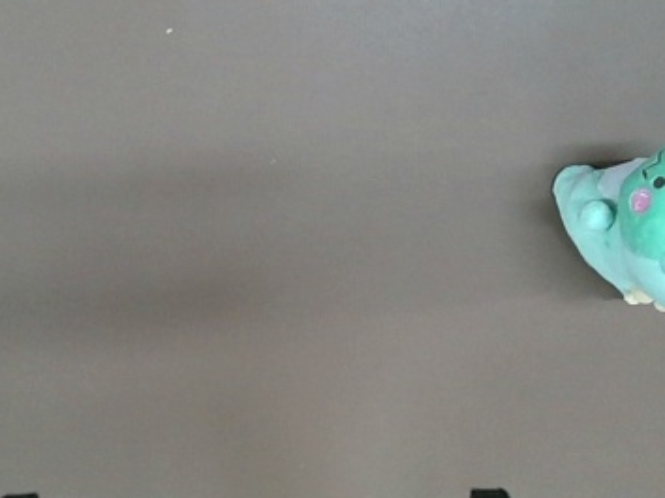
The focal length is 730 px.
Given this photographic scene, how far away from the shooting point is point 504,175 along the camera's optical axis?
63.3 centimetres

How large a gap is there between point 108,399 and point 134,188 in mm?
206

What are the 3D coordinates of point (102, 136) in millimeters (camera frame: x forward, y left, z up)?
(614, 197, 96)

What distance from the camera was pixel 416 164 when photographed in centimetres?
62.9

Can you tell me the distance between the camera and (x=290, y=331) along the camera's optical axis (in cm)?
66.7

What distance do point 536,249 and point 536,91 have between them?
13.8 cm

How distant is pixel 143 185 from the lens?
62.6 cm

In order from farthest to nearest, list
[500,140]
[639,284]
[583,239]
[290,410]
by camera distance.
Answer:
1. [290,410]
2. [500,140]
3. [583,239]
4. [639,284]

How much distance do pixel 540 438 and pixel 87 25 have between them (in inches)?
21.82

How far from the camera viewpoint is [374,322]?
2.186 feet

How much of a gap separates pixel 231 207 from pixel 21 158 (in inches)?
7.34

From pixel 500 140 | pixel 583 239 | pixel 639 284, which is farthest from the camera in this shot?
pixel 500 140

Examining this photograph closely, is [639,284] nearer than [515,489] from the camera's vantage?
Yes

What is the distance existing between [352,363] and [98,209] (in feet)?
0.879

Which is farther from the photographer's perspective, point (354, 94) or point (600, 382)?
point (600, 382)

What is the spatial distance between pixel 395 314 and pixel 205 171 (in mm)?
213

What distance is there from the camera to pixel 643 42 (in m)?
0.605

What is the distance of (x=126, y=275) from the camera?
64.8cm

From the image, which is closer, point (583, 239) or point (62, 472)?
point (583, 239)

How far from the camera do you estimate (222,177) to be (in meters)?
0.627

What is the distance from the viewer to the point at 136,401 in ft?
2.238

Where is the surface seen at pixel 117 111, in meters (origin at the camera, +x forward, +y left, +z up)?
(0.608, 0.183, 0.116)

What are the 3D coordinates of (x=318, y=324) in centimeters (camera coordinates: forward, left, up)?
(66.6, 1.4, -6.8)
